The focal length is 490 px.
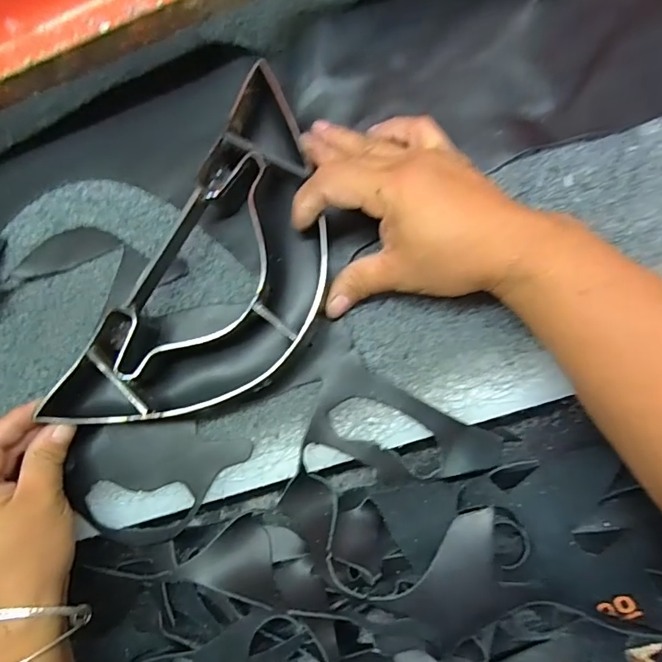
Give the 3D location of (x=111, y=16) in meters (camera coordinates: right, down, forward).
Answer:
(-0.129, -0.184, 0.294)

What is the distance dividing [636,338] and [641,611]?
0.155 metres

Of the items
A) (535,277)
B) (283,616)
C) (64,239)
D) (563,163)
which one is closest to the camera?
(535,277)

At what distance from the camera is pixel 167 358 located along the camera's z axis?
327mm

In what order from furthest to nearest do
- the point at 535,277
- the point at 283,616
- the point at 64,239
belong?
1. the point at 64,239
2. the point at 283,616
3. the point at 535,277

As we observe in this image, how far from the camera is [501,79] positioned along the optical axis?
32.9cm

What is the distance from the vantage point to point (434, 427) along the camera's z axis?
0.300m

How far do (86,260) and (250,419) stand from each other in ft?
0.551

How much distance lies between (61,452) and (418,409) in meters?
0.232

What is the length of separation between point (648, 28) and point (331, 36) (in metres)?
0.196

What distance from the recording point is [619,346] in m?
0.229

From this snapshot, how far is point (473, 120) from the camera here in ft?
1.073

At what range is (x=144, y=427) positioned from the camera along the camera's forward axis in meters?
0.324

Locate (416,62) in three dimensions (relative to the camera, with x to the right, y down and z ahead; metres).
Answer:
(0.057, -0.179, 0.339)

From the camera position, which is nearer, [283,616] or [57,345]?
[283,616]

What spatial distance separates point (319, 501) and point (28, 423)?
19.2 centimetres

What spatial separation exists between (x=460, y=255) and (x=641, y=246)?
127 millimetres

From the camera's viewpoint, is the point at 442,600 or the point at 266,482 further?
the point at 266,482

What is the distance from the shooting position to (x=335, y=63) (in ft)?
1.121

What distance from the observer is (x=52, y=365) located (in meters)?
0.345

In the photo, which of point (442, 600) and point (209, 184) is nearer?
point (442, 600)

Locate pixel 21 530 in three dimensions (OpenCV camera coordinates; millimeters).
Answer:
(-178, 115, 271)

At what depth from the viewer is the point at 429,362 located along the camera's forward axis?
1.006 ft
